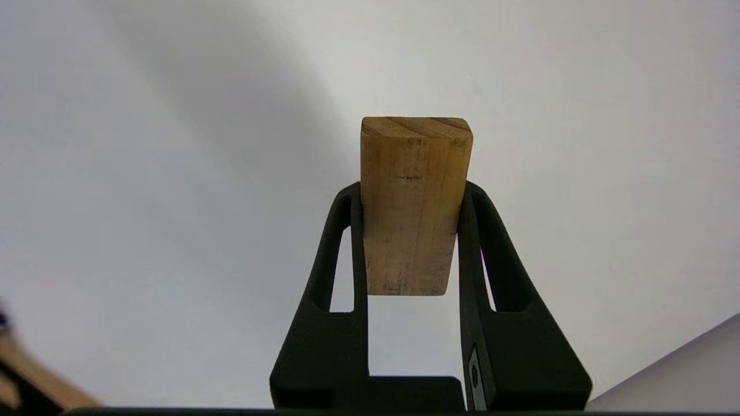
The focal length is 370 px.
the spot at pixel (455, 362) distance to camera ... 38.9cm
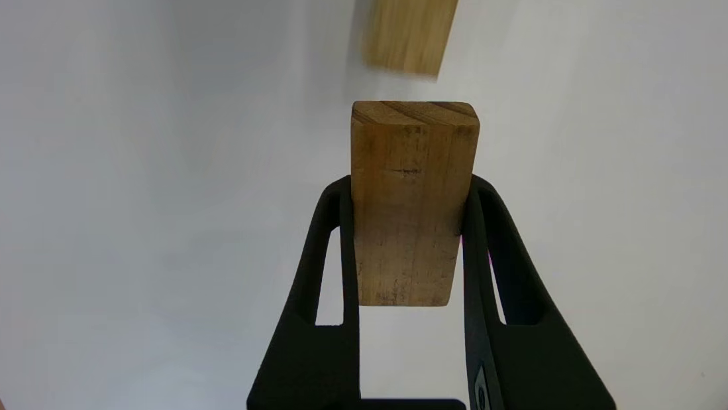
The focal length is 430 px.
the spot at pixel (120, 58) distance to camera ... 21.7cm
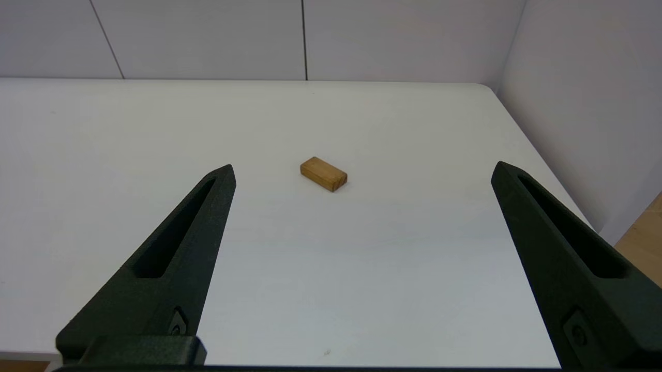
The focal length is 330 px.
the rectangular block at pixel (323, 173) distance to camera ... 41.8cm
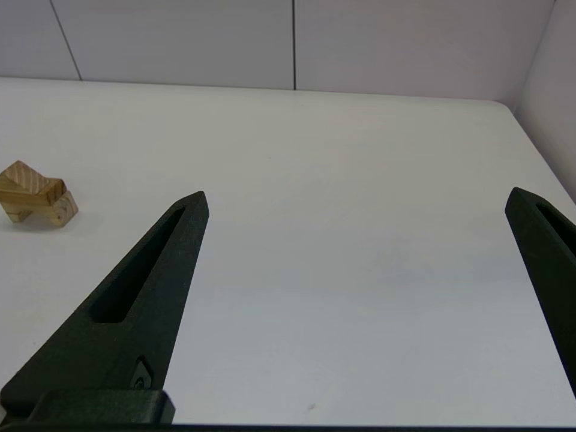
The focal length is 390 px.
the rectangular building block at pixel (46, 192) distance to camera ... 39.1cm
